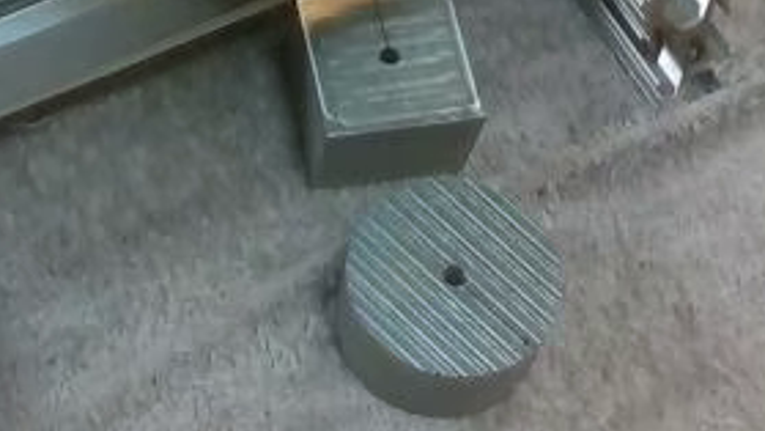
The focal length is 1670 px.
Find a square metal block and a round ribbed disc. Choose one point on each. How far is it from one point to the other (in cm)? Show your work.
Square metal block: pixel (387, 91), depth ≈ 39.8 cm
Round ribbed disc: pixel (451, 306), depth ≈ 37.5 cm
Gap in the image plane ≈ 5.1 cm
Depth gap = 39.8 - 37.5 = 2.3 cm
Straight-line distance = √(gap in the image plane² + depth gap²) = √(5.1² + 2.3²) = 5.6 cm
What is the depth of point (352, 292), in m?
0.376
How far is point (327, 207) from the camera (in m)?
0.416
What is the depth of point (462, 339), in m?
0.371
